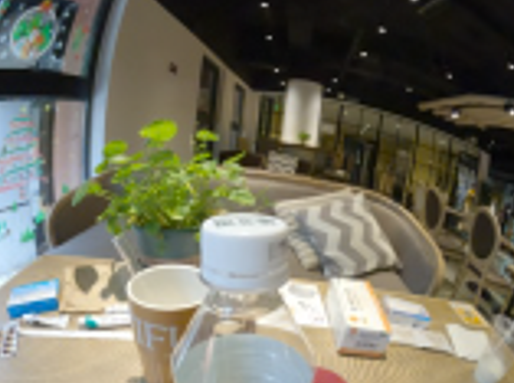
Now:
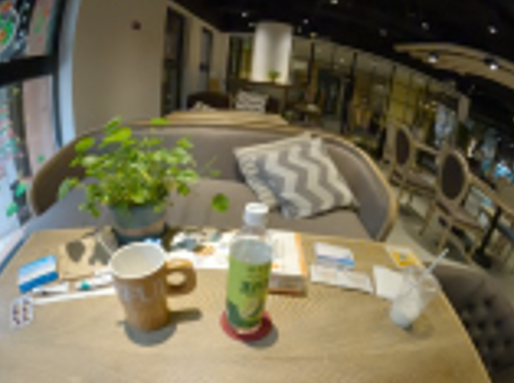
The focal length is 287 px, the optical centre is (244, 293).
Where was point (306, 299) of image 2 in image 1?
[386, 363]
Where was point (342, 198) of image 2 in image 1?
[385, 257]
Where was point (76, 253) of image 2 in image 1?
[86, 282]
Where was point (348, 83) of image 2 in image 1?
[372, 149]
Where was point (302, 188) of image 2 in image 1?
[346, 246]
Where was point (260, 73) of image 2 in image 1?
[290, 135]
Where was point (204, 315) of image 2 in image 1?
hidden
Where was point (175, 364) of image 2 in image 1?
out of view
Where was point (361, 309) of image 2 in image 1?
[447, 373]
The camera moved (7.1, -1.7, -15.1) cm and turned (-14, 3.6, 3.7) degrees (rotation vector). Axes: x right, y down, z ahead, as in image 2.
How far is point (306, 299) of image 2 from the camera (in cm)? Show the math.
Match in image 1: (386, 363)
Lens distortion: too large to triangulate
Estimated depth ≈ 56.3 cm
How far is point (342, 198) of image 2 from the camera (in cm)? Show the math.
Match in image 1: (385, 257)
Lens distortion: too large to triangulate
Estimated depth ≈ 130.3 cm
